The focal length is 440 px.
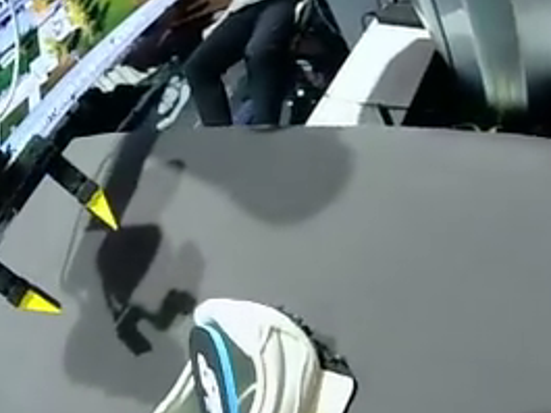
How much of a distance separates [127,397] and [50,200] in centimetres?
55.2

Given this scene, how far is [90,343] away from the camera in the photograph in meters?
0.489

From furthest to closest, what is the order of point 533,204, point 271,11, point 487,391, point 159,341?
1. point 271,11
2. point 159,341
3. point 533,204
4. point 487,391

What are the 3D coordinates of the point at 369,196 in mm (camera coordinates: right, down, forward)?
(90, -11, 419)

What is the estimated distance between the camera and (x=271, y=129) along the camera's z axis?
22.50 inches

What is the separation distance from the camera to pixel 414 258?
35.2 cm

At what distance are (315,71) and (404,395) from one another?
1919 millimetres

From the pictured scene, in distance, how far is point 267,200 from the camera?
48.7cm

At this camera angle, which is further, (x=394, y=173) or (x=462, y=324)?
(x=394, y=173)

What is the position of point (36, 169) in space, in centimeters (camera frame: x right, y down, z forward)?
(-20.0, -3.7, 33.1)

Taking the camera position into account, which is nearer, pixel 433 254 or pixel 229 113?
pixel 433 254

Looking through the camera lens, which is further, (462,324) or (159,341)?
(159,341)

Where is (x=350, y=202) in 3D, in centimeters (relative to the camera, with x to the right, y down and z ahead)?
(7.3, -0.5, 42.6)

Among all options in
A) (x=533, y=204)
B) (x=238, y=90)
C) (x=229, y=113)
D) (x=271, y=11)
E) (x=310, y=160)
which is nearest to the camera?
(x=533, y=204)

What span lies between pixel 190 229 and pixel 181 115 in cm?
202.8

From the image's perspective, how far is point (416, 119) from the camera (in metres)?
0.825

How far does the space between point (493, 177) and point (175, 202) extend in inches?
15.32

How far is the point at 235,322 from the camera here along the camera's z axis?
26.1cm

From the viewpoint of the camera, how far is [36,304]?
33.6cm

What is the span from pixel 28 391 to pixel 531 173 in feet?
2.147

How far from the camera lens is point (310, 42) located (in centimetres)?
198.4

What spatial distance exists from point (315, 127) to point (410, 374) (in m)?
0.326

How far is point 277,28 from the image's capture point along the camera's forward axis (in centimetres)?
158.9
